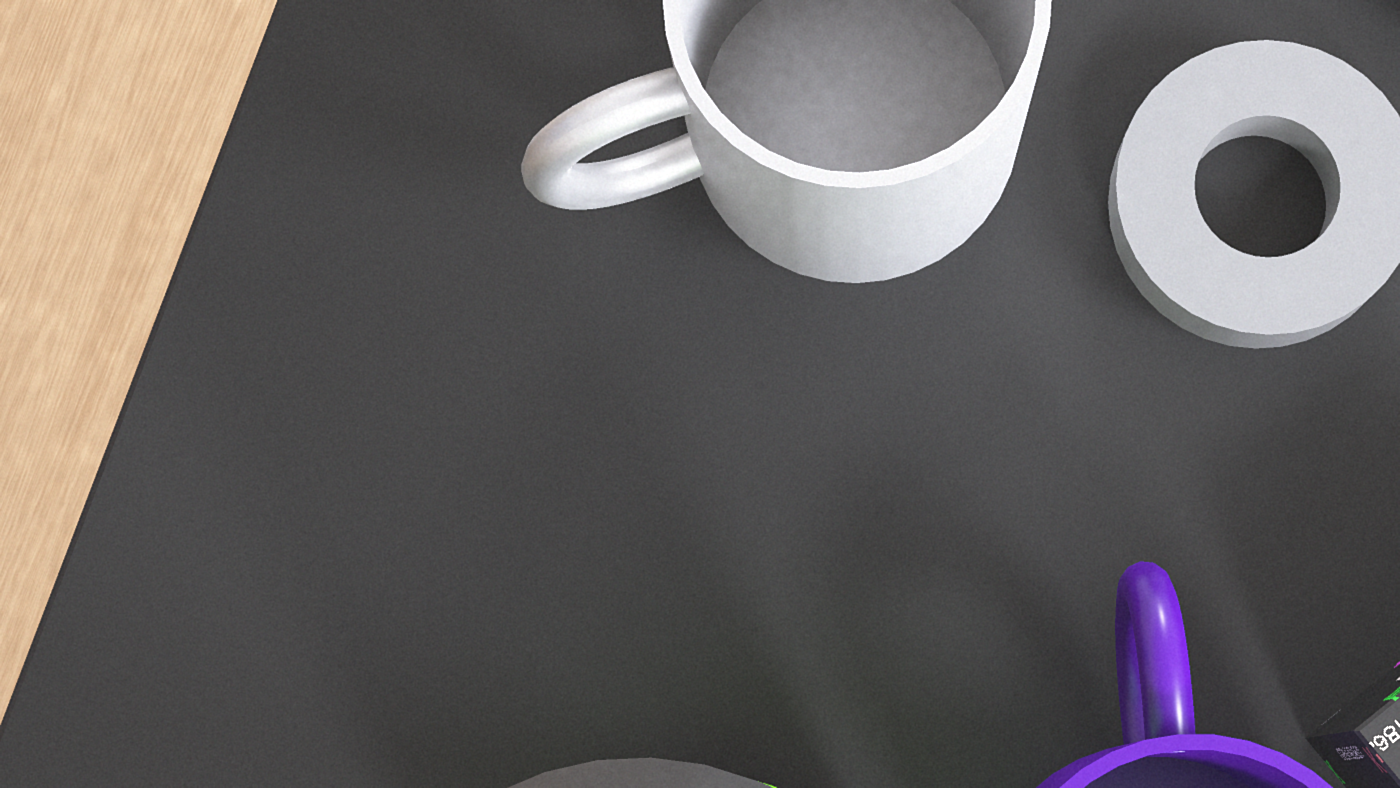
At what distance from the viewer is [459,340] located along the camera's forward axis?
0.653 m

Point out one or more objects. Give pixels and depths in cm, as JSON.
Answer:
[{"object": "mug", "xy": [821, 116], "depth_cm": 65.2}]

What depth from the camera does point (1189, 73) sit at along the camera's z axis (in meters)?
0.634

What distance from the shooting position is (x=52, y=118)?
4.765 ft

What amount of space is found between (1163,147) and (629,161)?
0.388 feet

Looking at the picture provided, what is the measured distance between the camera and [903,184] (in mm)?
553

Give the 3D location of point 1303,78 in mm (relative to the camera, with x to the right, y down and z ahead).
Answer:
(134, -70, 633)

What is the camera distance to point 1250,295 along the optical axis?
62.6 cm

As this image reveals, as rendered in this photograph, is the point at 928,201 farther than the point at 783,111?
No

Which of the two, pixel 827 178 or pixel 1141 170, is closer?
pixel 827 178

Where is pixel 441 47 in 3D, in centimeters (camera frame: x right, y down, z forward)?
(-6.0, -8.0, 66.3)

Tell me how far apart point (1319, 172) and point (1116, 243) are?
0.049 m

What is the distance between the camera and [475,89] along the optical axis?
66.1 centimetres

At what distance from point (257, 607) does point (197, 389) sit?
0.052 meters

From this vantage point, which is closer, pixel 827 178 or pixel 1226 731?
pixel 827 178

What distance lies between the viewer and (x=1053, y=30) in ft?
2.154

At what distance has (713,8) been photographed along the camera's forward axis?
0.622 m
